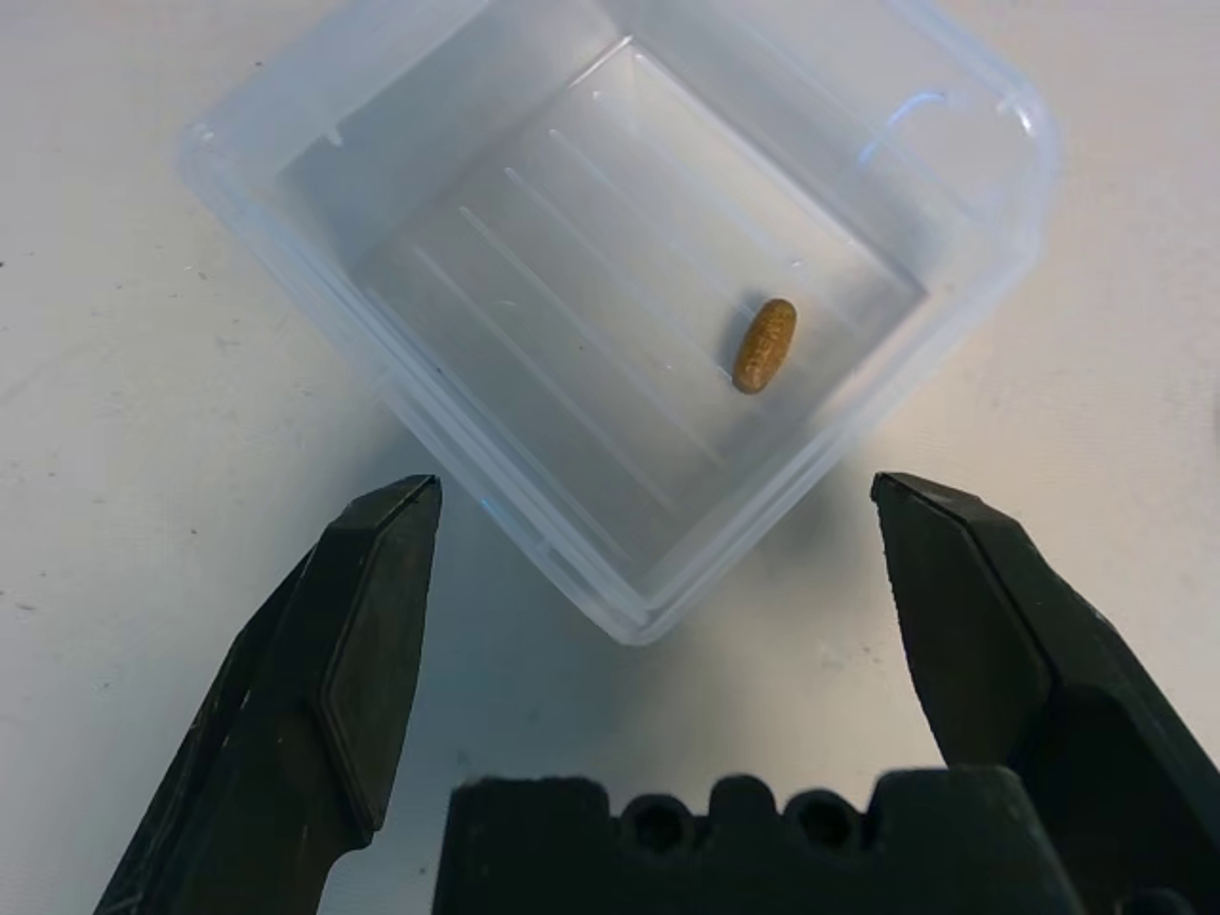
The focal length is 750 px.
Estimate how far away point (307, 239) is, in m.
0.163
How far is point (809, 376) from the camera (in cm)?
15.1
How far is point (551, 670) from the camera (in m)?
0.142
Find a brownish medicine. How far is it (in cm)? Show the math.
Location: (769, 338)
Edges: (747, 391), (785, 300)
Size in the image = sqrt((785 - 747)^2 + (391 - 300)^2) = 99 px
Actual size: about 2.0 cm
Distance from the camera = focal length * actual size / size in the image = 750 * 2.0 / 99 = 15.2 cm
